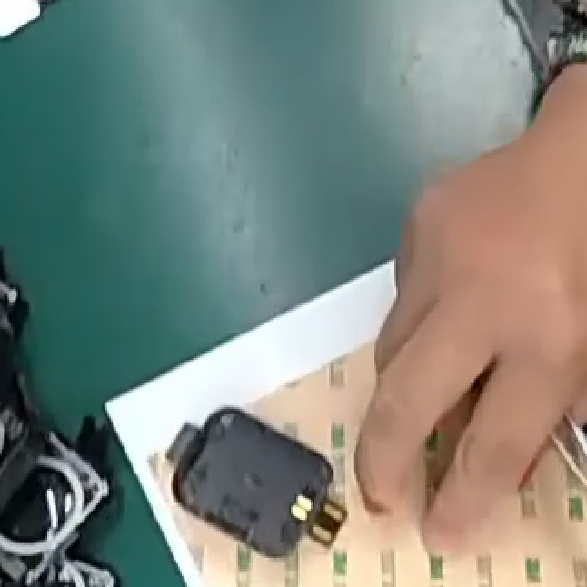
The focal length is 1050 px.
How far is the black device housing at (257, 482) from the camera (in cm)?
30.8
